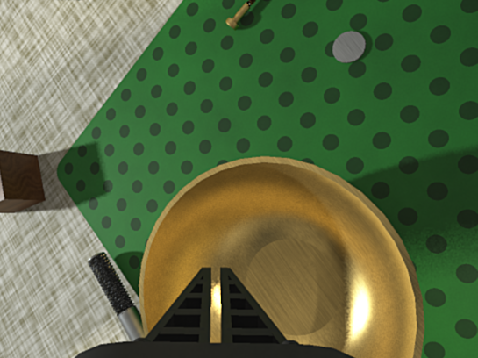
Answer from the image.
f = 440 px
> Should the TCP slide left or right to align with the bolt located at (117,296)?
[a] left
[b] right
[a] left
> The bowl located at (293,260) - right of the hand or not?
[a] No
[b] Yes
[b] Yes
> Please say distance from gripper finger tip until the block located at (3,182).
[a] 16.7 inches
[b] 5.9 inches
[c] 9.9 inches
[c] 9.9 inches
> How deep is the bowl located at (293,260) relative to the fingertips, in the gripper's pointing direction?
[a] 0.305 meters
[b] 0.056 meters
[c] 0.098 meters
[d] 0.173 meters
[c] 0.098 meters
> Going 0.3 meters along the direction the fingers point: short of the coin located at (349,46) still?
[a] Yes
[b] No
[b] No
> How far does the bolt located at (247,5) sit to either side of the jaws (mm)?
20 millimeters to the right
